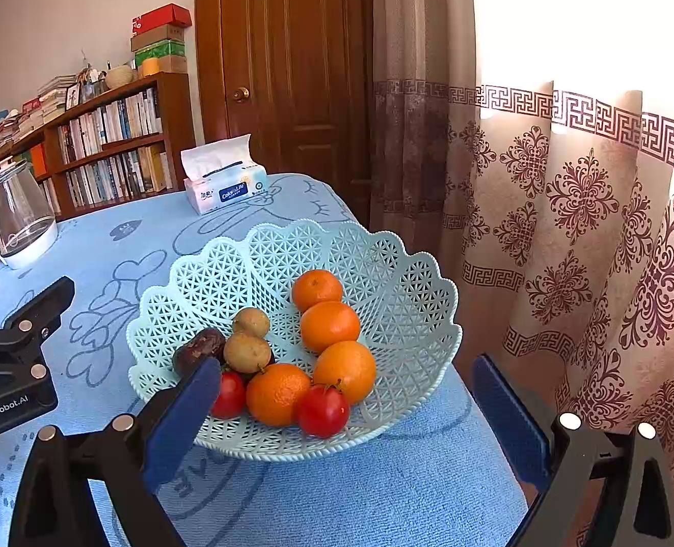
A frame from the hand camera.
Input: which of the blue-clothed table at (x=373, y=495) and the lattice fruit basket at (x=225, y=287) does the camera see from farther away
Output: That's the lattice fruit basket.
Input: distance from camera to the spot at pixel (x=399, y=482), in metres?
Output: It's roughly 0.135 m from the lens.
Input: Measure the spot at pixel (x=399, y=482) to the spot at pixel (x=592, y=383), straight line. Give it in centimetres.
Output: About 26.8 cm, straight-line.
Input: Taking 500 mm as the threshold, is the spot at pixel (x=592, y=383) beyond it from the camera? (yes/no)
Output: no
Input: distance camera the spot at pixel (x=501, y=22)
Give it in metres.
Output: About 0.425 m from the camera.
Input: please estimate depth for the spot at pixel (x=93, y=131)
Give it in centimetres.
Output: About 104.9 cm.
